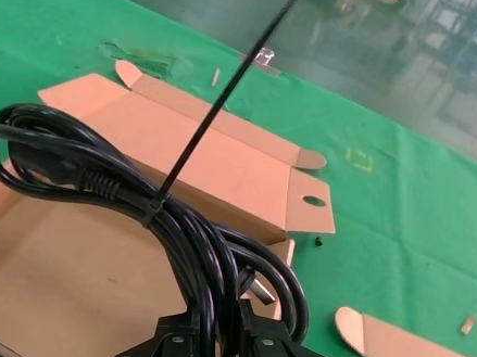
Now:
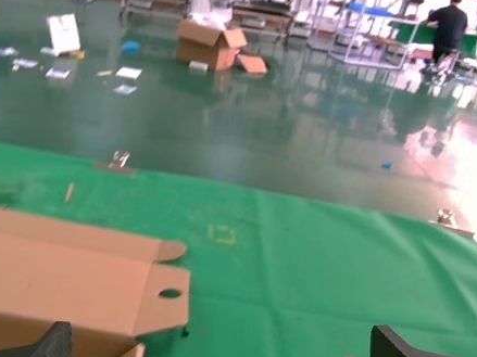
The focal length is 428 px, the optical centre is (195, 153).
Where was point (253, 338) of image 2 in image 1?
[381, 267]
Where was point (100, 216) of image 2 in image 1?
[244, 109]
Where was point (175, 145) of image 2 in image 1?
[282, 55]
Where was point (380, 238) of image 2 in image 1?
out of view
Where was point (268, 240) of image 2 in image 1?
[405, 178]
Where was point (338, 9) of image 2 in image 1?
out of view
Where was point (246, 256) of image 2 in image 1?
[381, 188]
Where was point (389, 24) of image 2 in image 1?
out of view
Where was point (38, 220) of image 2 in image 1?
[188, 97]
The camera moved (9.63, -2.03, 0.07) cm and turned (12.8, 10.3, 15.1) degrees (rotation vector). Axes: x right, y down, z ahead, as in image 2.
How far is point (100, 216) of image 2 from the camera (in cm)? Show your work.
Match in image 1: (244, 109)
Lens distortion: small
Without the rotation = (244, 109) rotated by (-12.8, -10.3, -15.1) degrees = (167, 203)
Parallax in x = 167 − 100 = 67 px
Pixels from centre = 167 − 195 = -28 px
Depth = (focal length × move right − pixels from centre × move ahead) / parallax = (428 × 9.63 − (-28) × 0.07) / 67 = (4121.64 − (-1.96)) / 67 = 4123.6 / 67 = 61.5 cm
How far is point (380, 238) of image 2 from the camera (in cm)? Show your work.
Match in image 1: out of view, so can't triangulate
Estimated depth ≈ 67.5 cm
